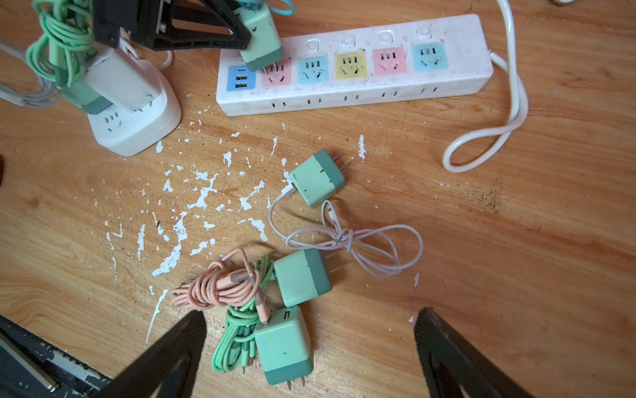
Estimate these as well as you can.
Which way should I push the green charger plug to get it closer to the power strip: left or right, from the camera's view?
right
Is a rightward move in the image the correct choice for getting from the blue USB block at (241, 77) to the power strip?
yes
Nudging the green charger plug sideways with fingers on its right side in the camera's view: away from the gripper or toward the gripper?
away from the gripper
